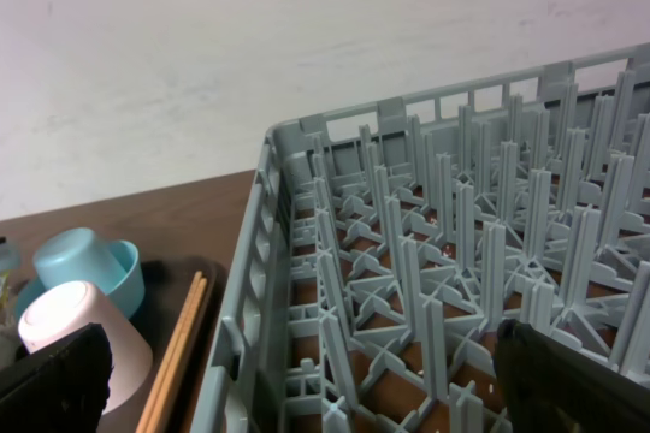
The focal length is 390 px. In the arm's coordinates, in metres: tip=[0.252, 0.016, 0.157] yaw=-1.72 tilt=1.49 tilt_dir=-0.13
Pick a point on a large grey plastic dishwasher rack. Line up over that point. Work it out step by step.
Large grey plastic dishwasher rack: at (437, 224)
Going straight down, the gripper lands: below the picture
Error right in the picture ≈ 0.104 m
Error up in the picture ≈ 0.260 m
Picture right, in the arm's axes = (cos(yaw), sin(yaw)) = (cos(-1.72), sin(-1.72)) = (-0.149, -0.989)
Picture up, in the arm's axes = (-sin(yaw), cos(yaw)) = (0.989, -0.149)
Move = error right × picture right + error up × picture up = 0.104 × (-0.149, -0.989) + 0.260 × (0.989, -0.149) = (0.242, -0.142) m
Target = tip + move = (0.252, 0.016) + (0.242, -0.142) = (0.494, -0.126) m
Distance to move = √(0.242² + (-0.142)²) = 0.281 m
Lined up to begin with (within 0.02 m)? 0.281 ≥ 0.02, so no
